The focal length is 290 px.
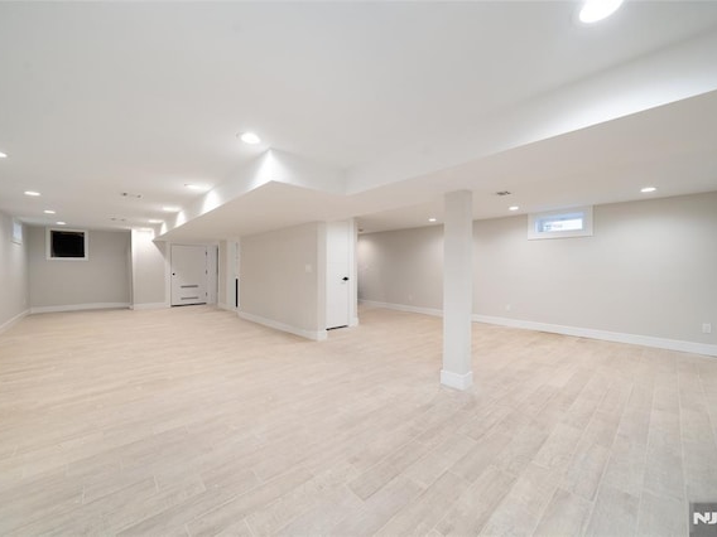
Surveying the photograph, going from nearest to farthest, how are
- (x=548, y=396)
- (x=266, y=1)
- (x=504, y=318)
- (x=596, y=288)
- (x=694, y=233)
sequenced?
(x=266, y=1), (x=548, y=396), (x=694, y=233), (x=596, y=288), (x=504, y=318)

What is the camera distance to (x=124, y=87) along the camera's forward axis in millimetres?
1848

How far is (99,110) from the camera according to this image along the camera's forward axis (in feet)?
6.99

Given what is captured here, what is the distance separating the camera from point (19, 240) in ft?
23.2

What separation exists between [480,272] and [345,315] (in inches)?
129

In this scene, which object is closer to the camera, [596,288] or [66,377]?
[66,377]

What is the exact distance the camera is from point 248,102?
2001 mm

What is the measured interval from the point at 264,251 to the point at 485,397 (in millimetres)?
5497

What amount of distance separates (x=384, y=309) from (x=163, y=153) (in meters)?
6.67

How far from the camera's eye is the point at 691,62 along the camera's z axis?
136cm

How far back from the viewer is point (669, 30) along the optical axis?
1319 millimetres

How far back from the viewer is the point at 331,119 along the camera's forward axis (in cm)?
221

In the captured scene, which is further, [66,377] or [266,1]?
[66,377]

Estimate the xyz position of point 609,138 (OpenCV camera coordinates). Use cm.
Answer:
(161, -83, 179)

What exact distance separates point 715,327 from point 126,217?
11068 mm

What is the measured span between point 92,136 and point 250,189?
1.31 metres

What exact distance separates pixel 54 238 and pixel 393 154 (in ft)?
34.6

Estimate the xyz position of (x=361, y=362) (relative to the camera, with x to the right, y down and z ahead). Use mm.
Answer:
(59, 1294, 3945)

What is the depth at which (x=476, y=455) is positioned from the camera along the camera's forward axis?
1.98 metres

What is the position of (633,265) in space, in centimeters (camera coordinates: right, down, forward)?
(457, -5, 462)

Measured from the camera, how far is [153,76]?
1733mm

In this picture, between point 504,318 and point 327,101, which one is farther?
point 504,318

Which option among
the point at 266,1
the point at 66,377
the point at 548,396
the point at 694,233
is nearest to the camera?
the point at 266,1
